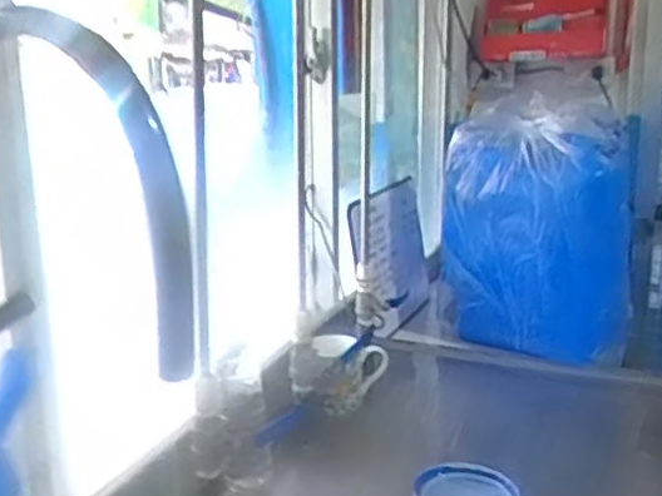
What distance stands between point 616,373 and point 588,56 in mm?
883

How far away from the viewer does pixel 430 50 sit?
6.009ft

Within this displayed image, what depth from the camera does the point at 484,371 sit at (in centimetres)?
135.1

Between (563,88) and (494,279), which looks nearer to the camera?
(494,279)

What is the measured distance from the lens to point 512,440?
4.195ft

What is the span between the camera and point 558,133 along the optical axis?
1.39 metres

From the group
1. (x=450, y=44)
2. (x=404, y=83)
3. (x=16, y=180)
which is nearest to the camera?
(x=16, y=180)

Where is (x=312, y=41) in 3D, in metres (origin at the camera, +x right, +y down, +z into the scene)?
(-0.031, -0.348, 1.328)

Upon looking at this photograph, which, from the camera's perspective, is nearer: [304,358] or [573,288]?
[304,358]

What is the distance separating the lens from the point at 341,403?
118.0cm

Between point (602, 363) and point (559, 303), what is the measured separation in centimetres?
13.6

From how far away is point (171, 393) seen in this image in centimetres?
88.5

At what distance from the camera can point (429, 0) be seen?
179.5cm

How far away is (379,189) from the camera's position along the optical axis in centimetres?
160.3

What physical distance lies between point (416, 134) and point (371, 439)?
752mm

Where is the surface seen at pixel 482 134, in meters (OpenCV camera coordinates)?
(0.283, -0.212, 1.481)

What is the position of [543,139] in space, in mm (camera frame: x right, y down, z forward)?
(374, -191, 1395)

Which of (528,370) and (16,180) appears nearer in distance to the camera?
(16,180)

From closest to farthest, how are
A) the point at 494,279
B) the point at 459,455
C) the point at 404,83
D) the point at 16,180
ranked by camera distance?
the point at 16,180, the point at 459,455, the point at 494,279, the point at 404,83

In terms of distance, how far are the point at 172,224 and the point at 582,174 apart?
1.10 metres

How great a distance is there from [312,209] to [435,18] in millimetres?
703

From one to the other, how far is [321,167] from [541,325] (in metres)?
0.49

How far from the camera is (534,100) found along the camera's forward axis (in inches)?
64.52
